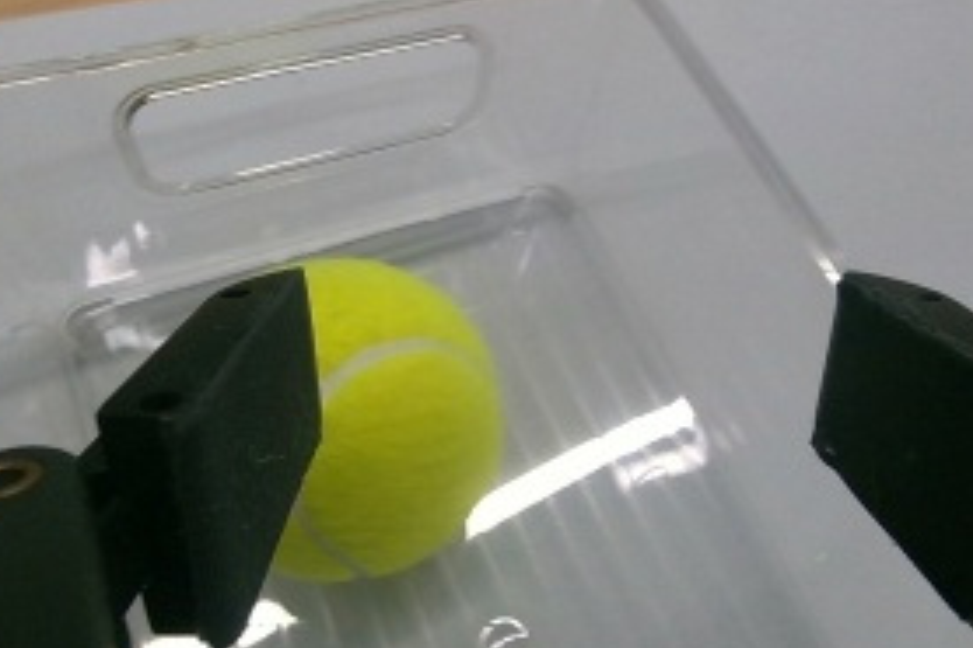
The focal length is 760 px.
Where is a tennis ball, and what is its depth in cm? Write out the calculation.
Pixel: (400, 478)
Edges: (381, 572), (409, 276)
Size in pixels = √((409 − 381)² + (572 − 276)²) = 297 px
Physical size ≈ 5.9 cm
Depth = focal length × physical size ÷ size in pixels = 760 × 5.9 ÷ 297 = 15.1 cm
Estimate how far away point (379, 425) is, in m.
0.138
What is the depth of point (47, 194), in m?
0.213
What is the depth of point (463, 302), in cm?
21.9
